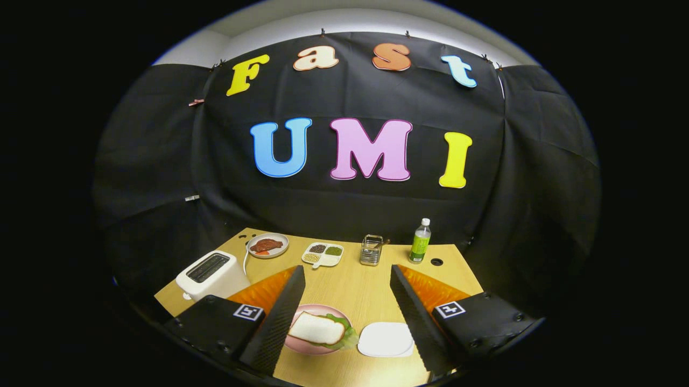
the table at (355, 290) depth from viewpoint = 50.3 centimeters
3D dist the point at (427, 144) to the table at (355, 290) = 71.9 centimeters
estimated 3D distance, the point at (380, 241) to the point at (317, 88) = 83.2 centimeters
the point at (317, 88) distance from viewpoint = 64.8 centimeters
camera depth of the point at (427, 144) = 68.6 centimeters
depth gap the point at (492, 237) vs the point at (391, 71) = 12.2 centimeters
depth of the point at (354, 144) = 72.2 centimeters
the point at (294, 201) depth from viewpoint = 84.5 centimeters
